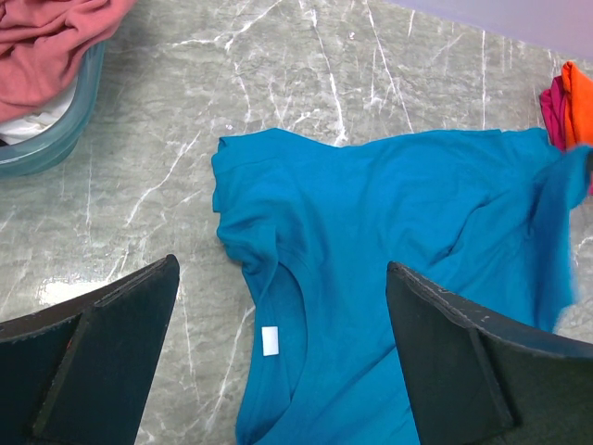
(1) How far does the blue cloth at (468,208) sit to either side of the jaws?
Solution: Right: 235 millimetres.
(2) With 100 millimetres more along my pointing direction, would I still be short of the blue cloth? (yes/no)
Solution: Yes.
